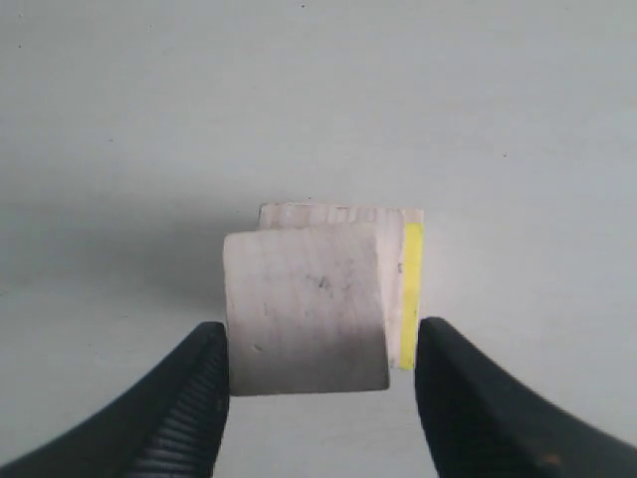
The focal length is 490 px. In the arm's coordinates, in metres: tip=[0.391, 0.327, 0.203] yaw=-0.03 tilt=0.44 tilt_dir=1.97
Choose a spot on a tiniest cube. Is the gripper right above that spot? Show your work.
Tiniest cube: pixel (304, 309)
Spot straight below the gripper: (323, 357)
Offset right in the image ≈ -0.004 m
Offset up in the image ≈ 0.012 m
Image right, in the arm's axes = (cos(yaw), sin(yaw)) = (cos(-0.03), sin(-0.03)) = (1.000, -0.030)
Image up, in the arm's axes = (-sin(yaw), cos(yaw)) = (0.030, 1.000)
Move = offset right × image right + offset up × image up = -0.004 × (1.000, -0.030) + 0.012 × (0.030, 1.000) = (-0.004, 0.012) m
Goal = tip + move = (0.391, 0.327) + (-0.004, 0.012) = (0.387, 0.339) m
Length of the move = √((-0.004)² + 0.012²) = 0.013 m
Lined up (within 0.02 m)? 0.013 < 0.02, so yes
